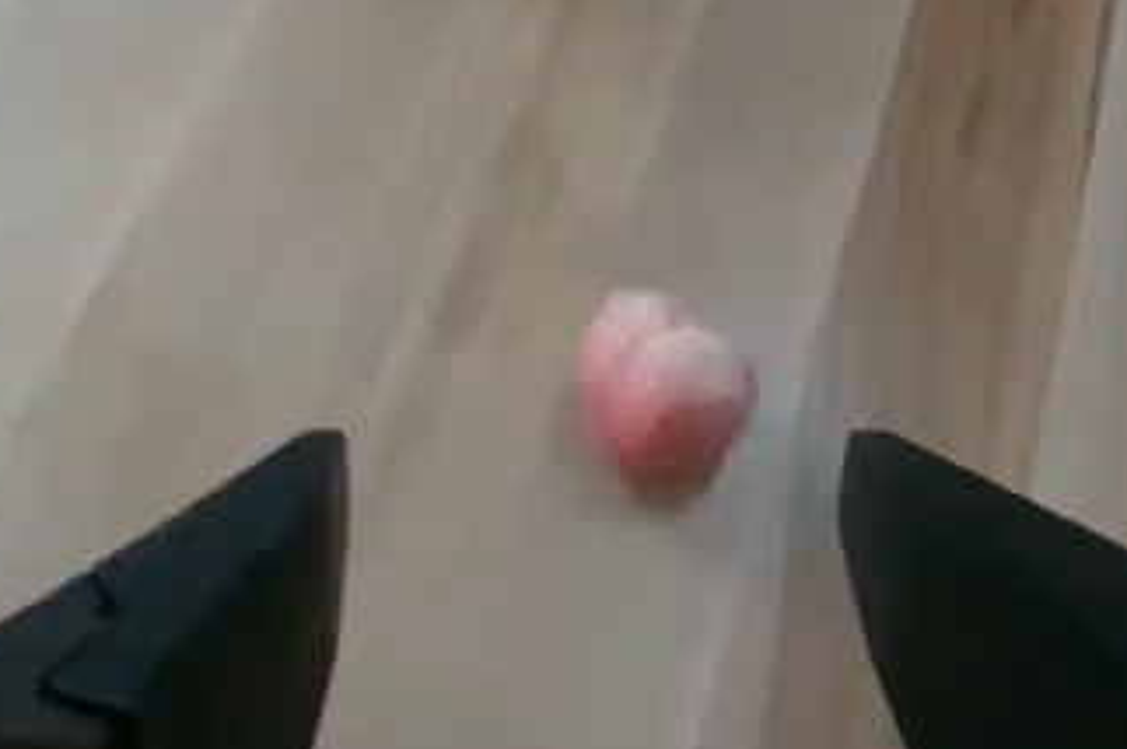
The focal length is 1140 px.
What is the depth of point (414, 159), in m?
0.236
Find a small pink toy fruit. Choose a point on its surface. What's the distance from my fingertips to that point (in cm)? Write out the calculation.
Where the fingertips would meet: pixel (619, 492), depth ~ 11.0 cm
Small pink toy fruit: pixel (666, 376), depth ~ 18.6 cm
Ahead = object depth - fingertip depth = 18.6 - 11.0 = 7.6 cm
Right of the fingertips ~ 1.5 cm
Down from the fingertips ~ -0.6 cm
Total distance = sqrt(ahead**2 + right**2 + down**2) = sqrt(7.6**2 + 1.5**2 + (-0.6)**2) = 7.8 cm
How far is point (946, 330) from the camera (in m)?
0.220
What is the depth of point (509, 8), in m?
0.254
